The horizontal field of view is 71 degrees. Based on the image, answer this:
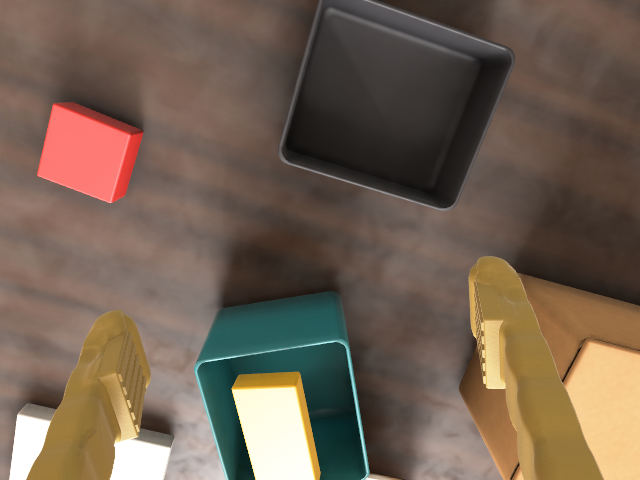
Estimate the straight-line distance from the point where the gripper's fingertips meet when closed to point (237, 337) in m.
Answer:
0.203

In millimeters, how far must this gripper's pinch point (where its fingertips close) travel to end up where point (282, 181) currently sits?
231

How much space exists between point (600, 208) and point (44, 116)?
19.07 inches

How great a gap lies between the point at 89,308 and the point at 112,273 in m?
0.044

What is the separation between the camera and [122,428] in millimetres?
140

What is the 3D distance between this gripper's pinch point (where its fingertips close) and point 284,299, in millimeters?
244

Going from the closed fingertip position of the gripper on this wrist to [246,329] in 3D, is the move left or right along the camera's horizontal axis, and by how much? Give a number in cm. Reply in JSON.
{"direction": "left", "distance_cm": 5.5}

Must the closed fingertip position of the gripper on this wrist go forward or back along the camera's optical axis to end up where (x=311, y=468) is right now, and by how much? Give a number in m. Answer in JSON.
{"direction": "forward", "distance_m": 0.173}

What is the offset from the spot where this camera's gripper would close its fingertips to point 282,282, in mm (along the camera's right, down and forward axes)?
(-29, 9, 244)

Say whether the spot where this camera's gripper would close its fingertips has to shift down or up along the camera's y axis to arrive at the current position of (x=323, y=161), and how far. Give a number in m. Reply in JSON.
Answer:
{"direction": "up", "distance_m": 0.097}

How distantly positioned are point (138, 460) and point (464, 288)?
0.369 metres

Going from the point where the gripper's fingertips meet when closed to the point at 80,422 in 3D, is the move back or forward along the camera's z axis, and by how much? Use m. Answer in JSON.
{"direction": "back", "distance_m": 0.058}

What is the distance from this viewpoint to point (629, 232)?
411mm

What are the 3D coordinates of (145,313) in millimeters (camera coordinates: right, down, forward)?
(-165, 70, 424)

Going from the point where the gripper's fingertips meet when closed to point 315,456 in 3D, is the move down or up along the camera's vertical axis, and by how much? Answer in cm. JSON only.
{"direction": "down", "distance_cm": 14.1}

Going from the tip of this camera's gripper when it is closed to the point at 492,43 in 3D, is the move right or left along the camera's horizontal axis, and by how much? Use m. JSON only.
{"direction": "right", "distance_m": 0.122}

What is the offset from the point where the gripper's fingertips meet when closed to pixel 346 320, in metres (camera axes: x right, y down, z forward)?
(0.031, 0.046, 0.258)

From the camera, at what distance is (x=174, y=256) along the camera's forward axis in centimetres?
40.7

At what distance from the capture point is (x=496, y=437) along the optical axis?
14.57 inches

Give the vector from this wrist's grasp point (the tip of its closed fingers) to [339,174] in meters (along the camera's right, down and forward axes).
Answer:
(0.020, -0.080, 0.160)
